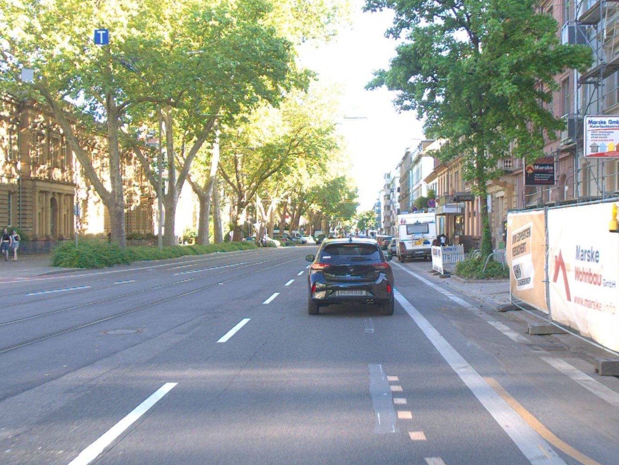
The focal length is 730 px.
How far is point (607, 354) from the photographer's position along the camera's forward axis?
31.4 ft

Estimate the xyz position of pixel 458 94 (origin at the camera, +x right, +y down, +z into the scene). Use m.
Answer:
(4.80, -4.21, 23.21)

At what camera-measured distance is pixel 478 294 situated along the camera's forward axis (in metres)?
19.3

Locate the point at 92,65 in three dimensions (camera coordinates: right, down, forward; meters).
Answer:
(-10.36, -7.64, 35.92)

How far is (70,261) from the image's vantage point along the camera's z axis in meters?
35.2

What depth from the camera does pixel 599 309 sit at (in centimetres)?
919

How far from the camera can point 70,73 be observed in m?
36.1

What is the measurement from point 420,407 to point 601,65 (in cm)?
1960

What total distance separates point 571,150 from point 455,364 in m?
21.3

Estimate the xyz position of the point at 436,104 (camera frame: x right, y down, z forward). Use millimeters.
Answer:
(4660, -4472, 26479)

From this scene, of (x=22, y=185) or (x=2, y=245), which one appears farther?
(x=22, y=185)

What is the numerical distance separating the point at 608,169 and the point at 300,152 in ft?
163

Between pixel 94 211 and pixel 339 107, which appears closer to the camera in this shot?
pixel 94 211

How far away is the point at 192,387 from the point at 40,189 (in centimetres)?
4987

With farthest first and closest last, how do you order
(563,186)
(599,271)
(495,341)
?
1. (563,186)
2. (495,341)
3. (599,271)

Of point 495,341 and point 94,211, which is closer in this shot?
point 495,341

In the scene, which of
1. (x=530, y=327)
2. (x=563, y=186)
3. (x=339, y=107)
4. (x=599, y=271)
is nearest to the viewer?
(x=599, y=271)

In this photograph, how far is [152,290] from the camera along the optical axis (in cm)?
2097

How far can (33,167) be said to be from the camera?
176 feet

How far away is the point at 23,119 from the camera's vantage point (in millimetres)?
52958

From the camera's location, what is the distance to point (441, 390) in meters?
7.29

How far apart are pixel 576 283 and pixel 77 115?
4703cm

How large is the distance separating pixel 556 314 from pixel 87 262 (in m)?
27.5
